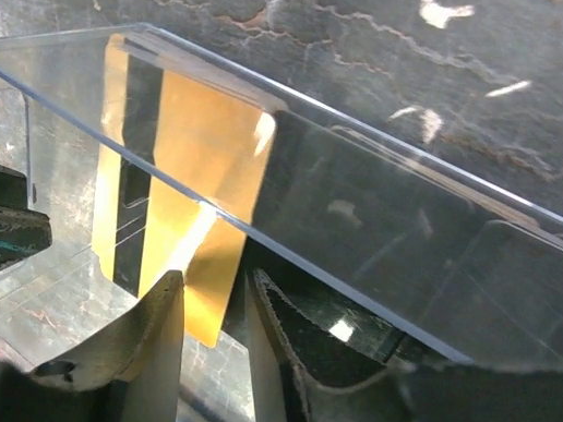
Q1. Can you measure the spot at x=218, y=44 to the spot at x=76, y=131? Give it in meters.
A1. 0.079m.

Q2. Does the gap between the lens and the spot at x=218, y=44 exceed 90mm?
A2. Yes.

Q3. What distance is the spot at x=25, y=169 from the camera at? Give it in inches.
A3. 8.2in.

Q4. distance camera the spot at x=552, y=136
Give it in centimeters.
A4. 11.0cm.

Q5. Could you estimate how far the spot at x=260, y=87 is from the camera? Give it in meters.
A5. 0.136m.

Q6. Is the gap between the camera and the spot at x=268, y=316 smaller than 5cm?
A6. No.

